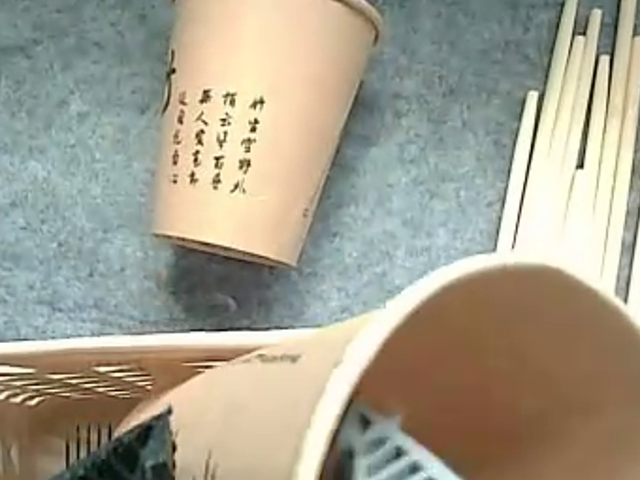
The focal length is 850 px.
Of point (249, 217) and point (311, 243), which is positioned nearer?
point (249, 217)

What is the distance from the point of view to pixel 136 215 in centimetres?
32.6

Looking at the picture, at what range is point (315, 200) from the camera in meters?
0.298

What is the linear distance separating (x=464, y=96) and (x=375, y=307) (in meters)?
0.088

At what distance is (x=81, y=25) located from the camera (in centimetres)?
34.3

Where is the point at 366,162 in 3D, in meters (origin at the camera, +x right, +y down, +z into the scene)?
(0.017, -0.029, 0.331)

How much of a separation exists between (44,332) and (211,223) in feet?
0.296

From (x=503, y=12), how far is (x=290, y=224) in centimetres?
12.7

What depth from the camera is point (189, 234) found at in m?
0.276

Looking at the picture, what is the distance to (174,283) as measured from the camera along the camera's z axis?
32.0cm

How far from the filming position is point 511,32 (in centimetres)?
34.3

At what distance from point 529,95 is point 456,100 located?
2.7cm

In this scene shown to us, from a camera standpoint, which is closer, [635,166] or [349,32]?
[349,32]

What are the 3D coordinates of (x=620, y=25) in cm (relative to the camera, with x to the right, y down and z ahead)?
(11.1, -8.0, 34.4)

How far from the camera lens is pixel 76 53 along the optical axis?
0.340 m

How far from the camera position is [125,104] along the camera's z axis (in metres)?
0.336

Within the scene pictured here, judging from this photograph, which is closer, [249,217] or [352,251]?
[249,217]

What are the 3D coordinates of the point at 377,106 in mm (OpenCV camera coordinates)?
(21, -51, 336)

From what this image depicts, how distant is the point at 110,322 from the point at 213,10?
12.1 centimetres

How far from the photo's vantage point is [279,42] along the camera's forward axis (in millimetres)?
276

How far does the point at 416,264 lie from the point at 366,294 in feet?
0.072
